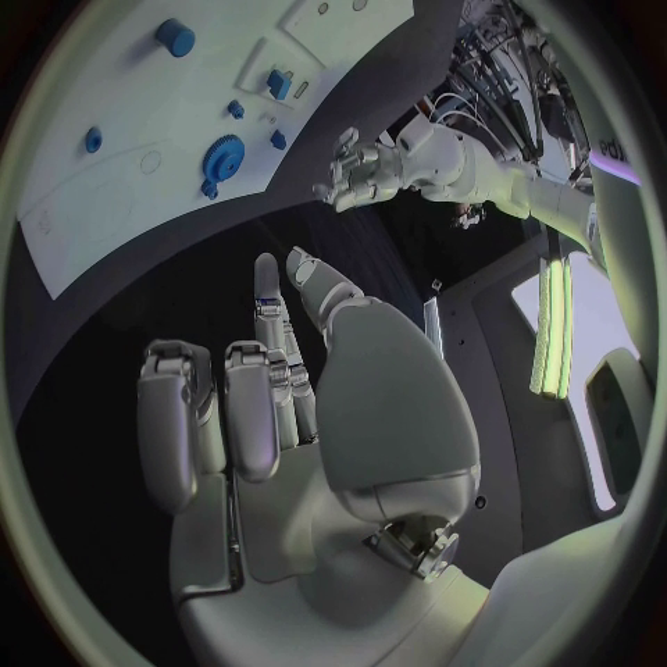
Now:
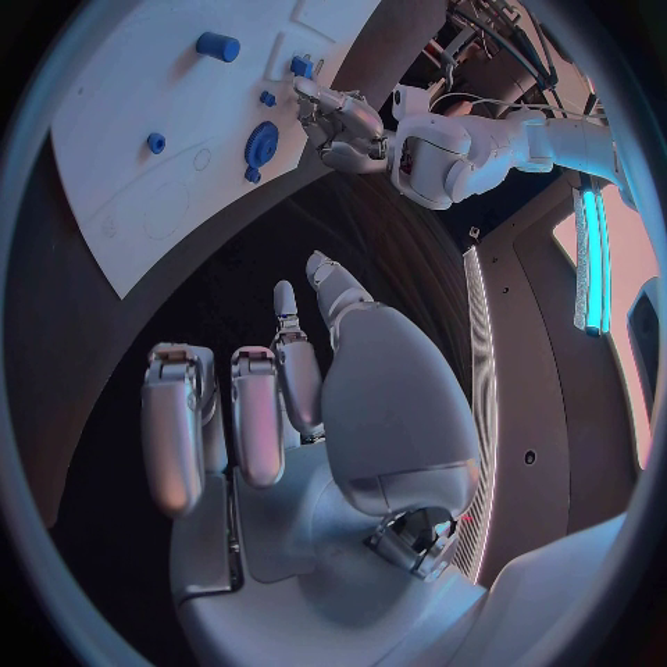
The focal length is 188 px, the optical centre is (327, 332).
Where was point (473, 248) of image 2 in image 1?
[433, 299]
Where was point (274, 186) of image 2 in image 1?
[235, 206]
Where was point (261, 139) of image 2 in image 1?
[223, 153]
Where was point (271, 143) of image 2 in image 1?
[234, 160]
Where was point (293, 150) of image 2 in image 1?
[261, 172]
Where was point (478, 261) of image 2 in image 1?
[438, 312]
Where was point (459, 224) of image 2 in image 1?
[423, 275]
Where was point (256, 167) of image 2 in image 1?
[214, 182]
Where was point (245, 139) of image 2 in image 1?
[204, 149]
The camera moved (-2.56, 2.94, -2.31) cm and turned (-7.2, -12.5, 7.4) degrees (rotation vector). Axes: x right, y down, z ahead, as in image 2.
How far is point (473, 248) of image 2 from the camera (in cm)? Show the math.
Same point in image 1: (433, 299)
Lens distortion: too large to triangulate
Depth by eye ≈ 214.6 cm
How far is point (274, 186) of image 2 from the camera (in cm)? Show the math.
Same point in image 1: (235, 206)
Lens distortion: too large to triangulate
Depth by eye ≈ 35.8 cm
